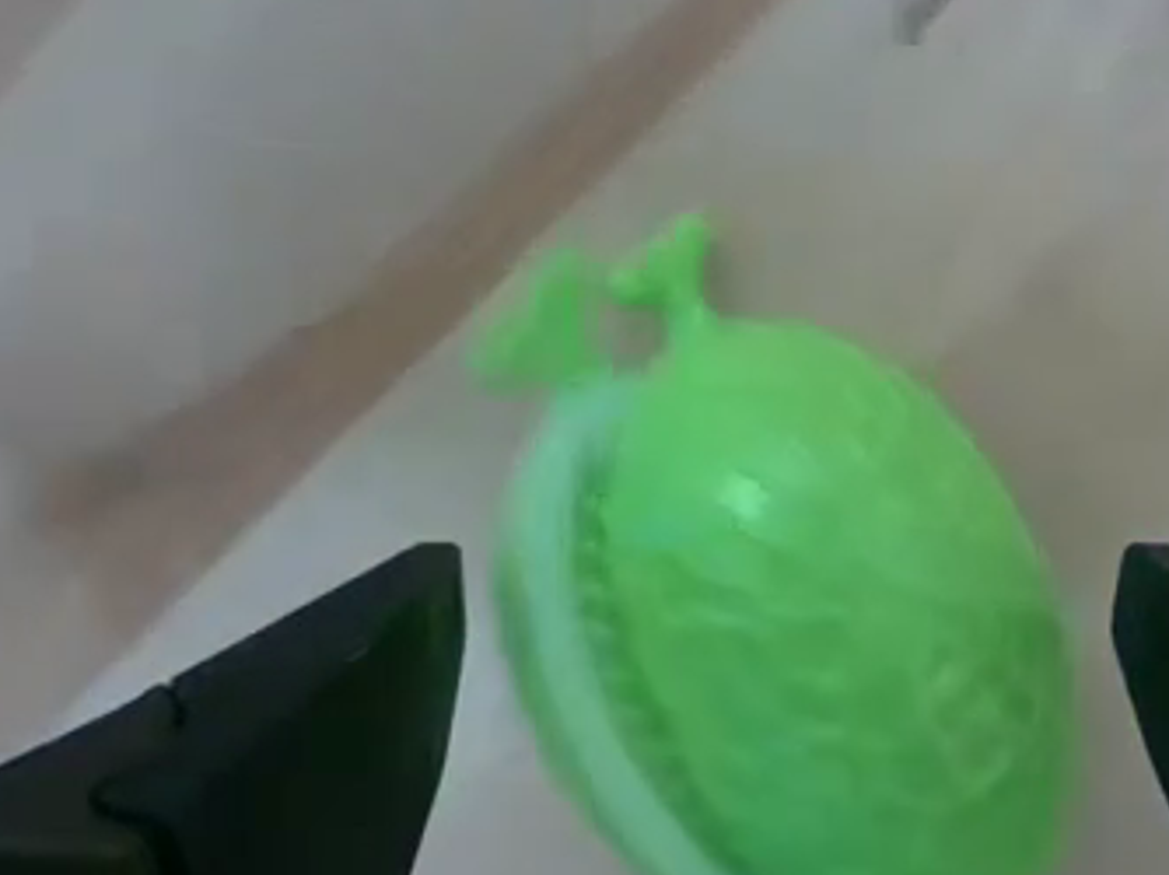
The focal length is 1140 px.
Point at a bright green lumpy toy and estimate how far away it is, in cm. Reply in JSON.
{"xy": [785, 617], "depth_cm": 11.8}
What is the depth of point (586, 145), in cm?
13.7
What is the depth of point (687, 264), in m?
0.139
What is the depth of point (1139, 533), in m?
0.146
